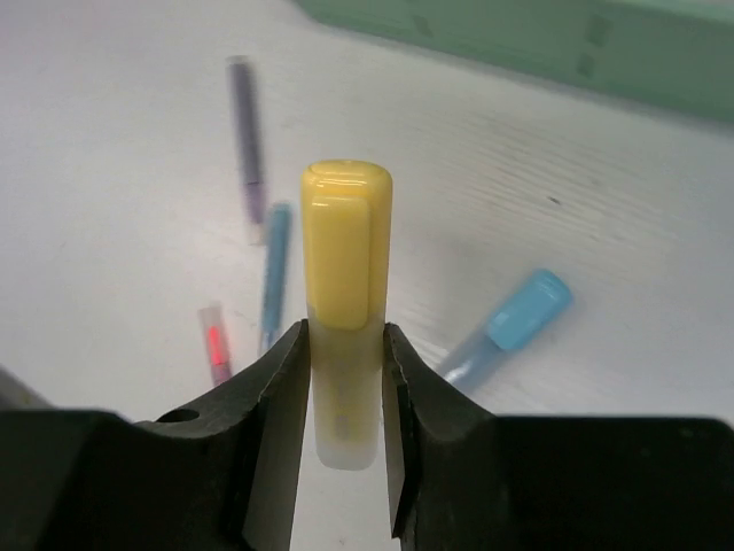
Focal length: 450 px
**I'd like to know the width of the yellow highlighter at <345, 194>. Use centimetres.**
Around 2.2 cm.

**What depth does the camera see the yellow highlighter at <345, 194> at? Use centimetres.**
Around 11.2 cm.

